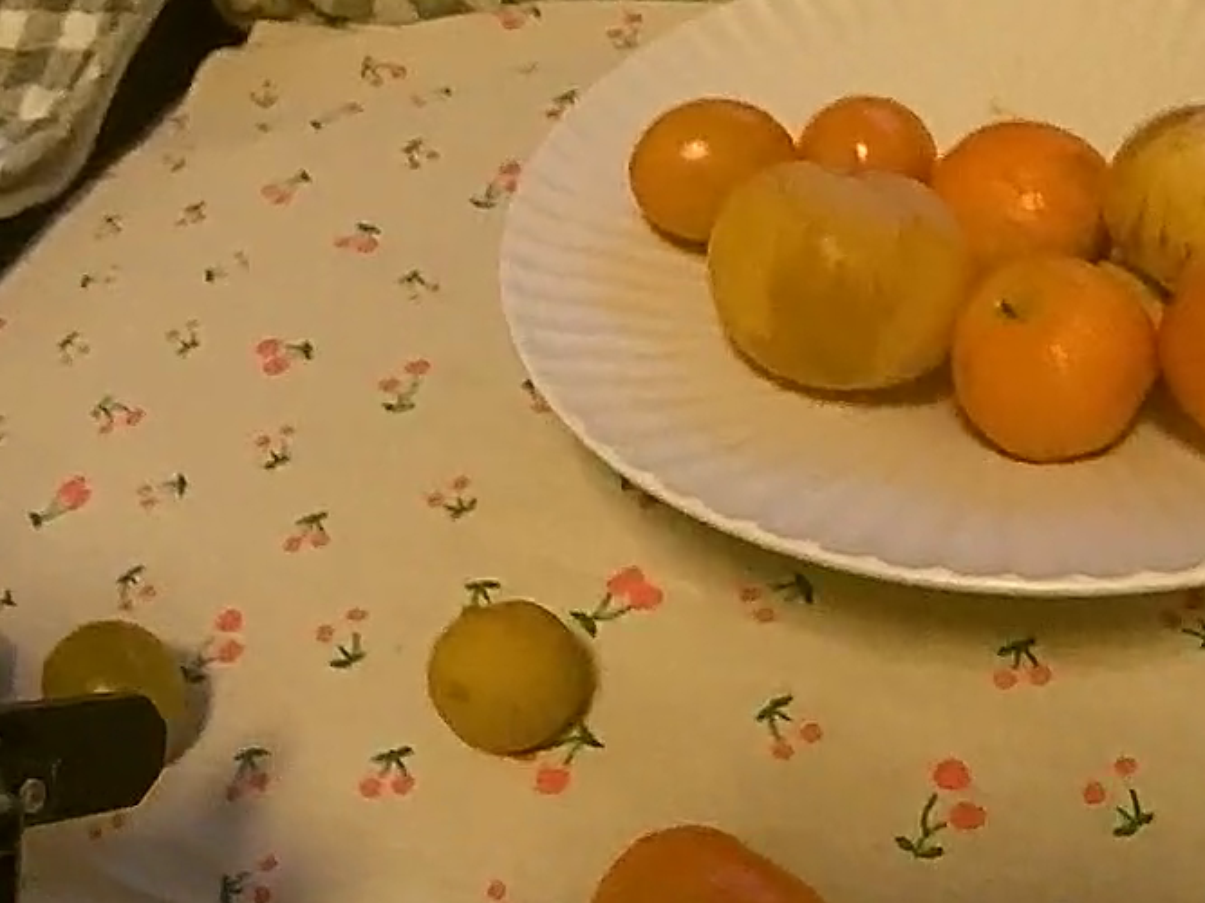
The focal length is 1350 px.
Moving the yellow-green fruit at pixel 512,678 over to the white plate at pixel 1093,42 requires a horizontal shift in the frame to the right.
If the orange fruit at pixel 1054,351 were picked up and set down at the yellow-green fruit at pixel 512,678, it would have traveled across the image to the left.
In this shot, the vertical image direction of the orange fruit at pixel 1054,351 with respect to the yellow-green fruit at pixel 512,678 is up.
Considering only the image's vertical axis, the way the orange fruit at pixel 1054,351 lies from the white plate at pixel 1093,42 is down.
